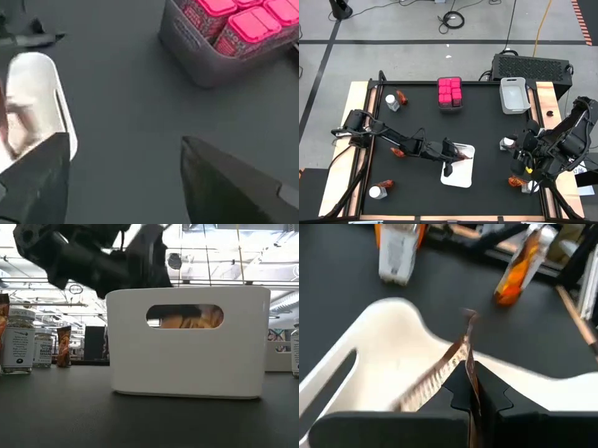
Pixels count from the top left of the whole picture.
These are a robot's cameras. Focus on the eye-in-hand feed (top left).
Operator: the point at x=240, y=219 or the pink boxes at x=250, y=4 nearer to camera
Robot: point at x=240, y=219
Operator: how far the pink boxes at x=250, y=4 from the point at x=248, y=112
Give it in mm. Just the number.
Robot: 150
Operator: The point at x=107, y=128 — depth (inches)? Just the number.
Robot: 18.3
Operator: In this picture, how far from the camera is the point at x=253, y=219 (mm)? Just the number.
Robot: 73
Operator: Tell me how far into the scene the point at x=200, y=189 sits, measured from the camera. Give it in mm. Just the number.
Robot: 94
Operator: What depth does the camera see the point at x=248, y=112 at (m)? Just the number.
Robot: 0.534
